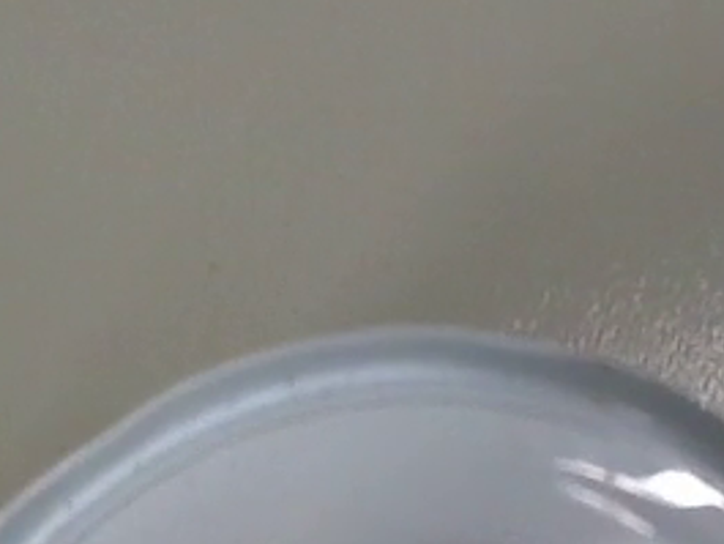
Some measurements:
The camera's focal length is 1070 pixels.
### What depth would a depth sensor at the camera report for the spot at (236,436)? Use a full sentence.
As far as I can tell, the spot at (236,436) is 8.3 cm from the camera.

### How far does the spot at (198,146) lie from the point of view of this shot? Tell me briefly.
The scene depth at the spot at (198,146) is 14.9 cm.

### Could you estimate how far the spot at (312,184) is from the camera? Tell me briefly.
The spot at (312,184) sits 14.6 cm from the camera.

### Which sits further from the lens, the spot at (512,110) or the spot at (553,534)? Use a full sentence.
Seen from the camera, of the spot at (553,534) and the spot at (512,110) the further one is the spot at (512,110).

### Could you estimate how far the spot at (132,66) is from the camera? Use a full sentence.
The z-distance from the camera to the spot at (132,66) is 15.5 cm.

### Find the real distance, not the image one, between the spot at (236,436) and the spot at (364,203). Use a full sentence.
The distance of the spot at (236,436) from the spot at (364,203) is about 6.7 cm.

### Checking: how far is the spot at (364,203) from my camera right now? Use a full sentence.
The estimated depth of the spot at (364,203) from the camera is 14.5 cm.

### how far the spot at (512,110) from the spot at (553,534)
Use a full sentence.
A straight line from the spot at (512,110) to the spot at (553,534) would be 8.1 cm long.

